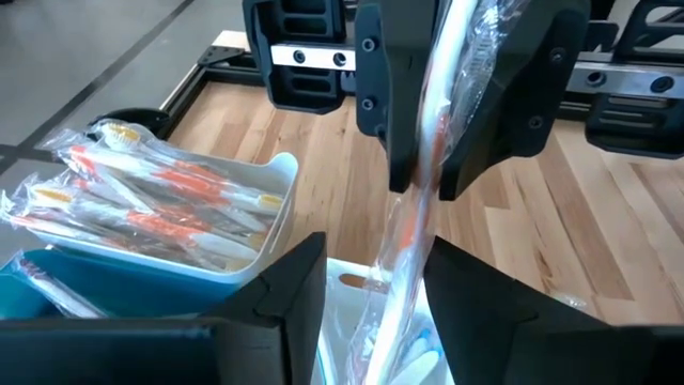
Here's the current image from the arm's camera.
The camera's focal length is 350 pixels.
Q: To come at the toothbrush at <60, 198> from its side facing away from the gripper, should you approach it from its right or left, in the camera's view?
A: left
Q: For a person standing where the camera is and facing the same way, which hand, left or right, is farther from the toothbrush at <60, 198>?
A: right
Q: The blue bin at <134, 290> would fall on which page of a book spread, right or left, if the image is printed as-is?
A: left
